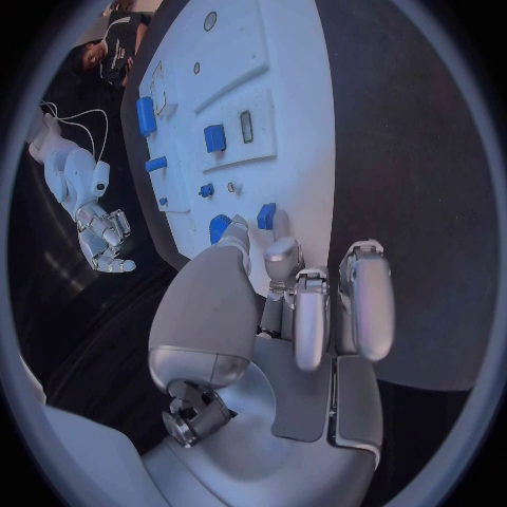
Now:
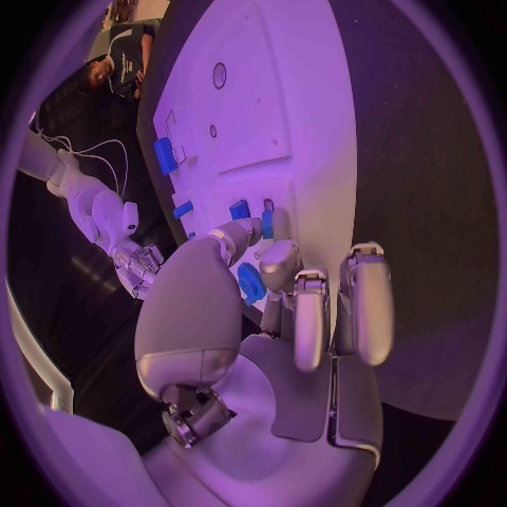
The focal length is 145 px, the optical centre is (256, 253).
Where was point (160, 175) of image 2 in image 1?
[137, 151]
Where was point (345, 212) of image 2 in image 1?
[325, 105]
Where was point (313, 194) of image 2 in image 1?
[290, 96]
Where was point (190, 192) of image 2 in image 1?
[166, 148]
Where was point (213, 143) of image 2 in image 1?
[195, 79]
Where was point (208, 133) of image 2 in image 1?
[191, 72]
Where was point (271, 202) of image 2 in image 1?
[248, 112]
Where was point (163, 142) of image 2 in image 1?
[145, 100]
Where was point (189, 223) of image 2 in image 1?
[161, 184]
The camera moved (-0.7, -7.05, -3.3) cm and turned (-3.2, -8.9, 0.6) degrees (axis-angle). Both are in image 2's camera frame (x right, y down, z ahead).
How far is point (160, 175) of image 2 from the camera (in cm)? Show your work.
Same point in image 1: (137, 151)
Lens distortion: too large to triangulate
Depth by eye ≈ 39.9 cm
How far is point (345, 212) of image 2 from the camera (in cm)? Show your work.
Same point in image 1: (325, 105)
Lens distortion: too large to triangulate
Depth by eye ≈ 10.0 cm
